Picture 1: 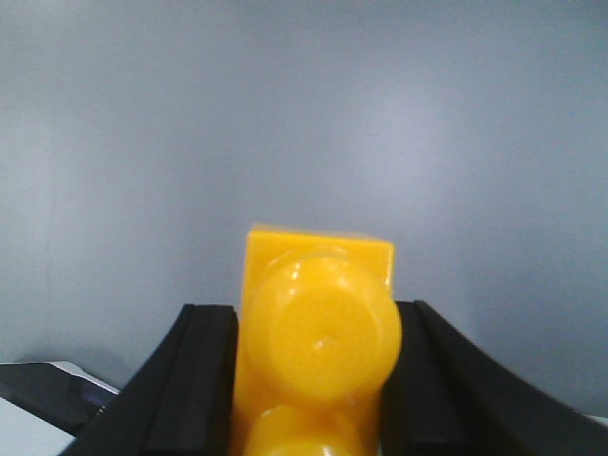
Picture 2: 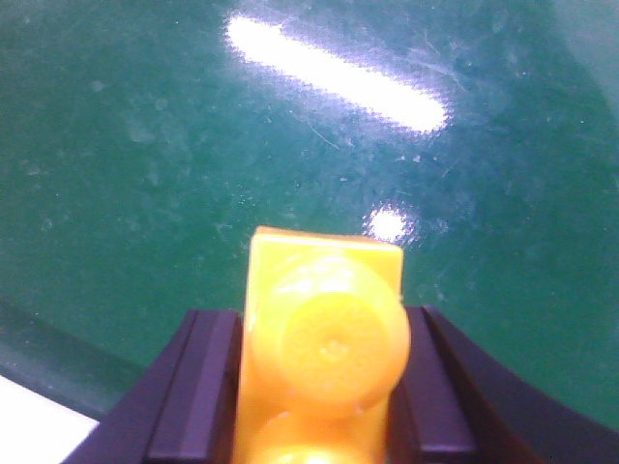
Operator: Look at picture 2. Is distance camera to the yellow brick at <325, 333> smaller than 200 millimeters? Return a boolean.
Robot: True
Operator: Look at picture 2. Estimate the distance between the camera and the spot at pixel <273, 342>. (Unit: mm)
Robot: Approximately 85 millimeters
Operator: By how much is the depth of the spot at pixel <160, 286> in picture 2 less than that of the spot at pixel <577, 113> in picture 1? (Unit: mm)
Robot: 984 millimeters
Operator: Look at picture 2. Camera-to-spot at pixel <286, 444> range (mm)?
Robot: Approximately 90 millimeters
